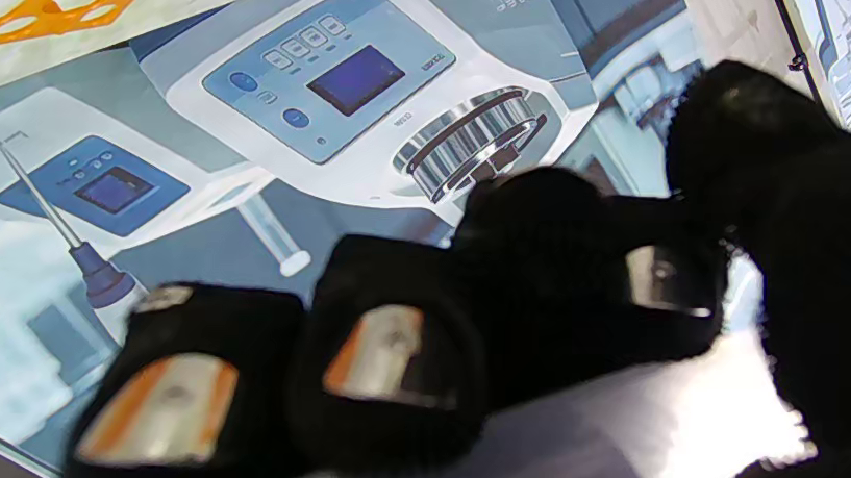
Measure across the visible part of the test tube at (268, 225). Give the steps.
True span ≈ 9.9 cm
Opposite edges: (249, 198), (299, 270)
Span in pixels = √((299 - 249)² + (270 - 198)²) = 88 px
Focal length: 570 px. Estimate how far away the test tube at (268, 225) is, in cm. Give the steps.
Depth = focal length × true span / span in pixels = 570 × 9.9 / 88 = 64.1 cm
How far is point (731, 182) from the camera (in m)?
0.078
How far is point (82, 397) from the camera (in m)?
0.522
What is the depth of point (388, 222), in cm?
74.8
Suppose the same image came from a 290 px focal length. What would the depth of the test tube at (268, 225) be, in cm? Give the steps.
Depth = focal length × true span / span in pixels = 290 × 9.9 / 88 = 32.6 cm
